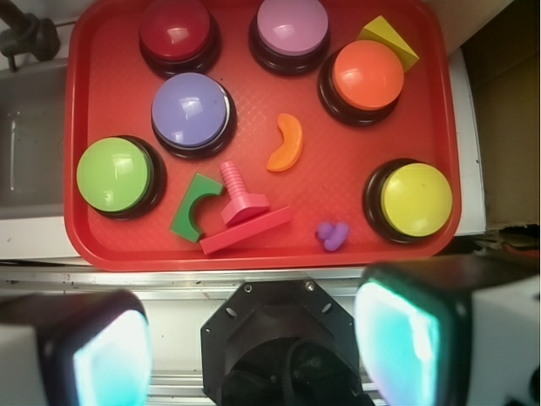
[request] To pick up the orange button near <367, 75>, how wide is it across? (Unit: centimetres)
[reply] Looks like 7.2 centimetres.
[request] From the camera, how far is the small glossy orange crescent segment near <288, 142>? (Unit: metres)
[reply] Roughly 0.278 metres from the viewpoint.
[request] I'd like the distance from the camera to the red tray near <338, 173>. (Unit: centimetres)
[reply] Its depth is about 29.1 centimetres.
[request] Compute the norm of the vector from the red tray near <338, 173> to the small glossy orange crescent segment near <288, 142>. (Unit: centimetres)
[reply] My estimate is 6.3 centimetres.
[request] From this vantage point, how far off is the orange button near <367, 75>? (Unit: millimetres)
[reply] 263 millimetres.
